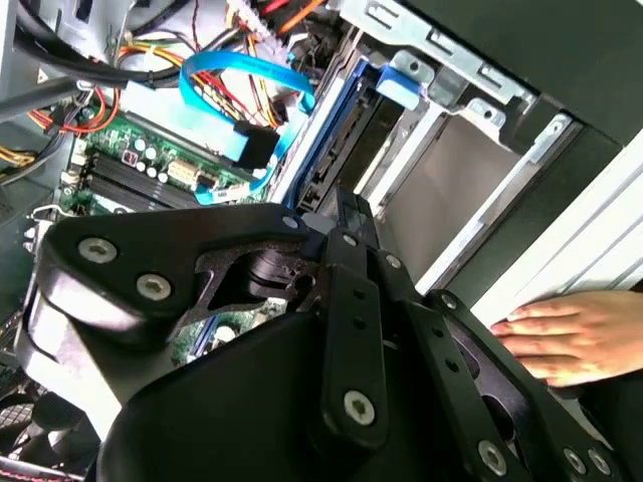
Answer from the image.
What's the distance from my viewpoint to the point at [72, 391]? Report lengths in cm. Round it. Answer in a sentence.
The estimated depth of the point at [72, 391] from the camera is 7cm.
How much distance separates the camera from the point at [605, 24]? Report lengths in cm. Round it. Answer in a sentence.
The distance from the camera to the point at [605, 24] is 13cm.
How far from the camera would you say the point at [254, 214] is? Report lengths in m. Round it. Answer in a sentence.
The range from the camera to the point at [254, 214] is 0.11m.
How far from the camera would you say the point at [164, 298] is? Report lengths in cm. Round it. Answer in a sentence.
From where the picture was taken, the point at [164, 298] is about 7cm away.
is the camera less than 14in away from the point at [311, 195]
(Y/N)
Y
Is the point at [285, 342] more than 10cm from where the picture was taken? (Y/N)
N
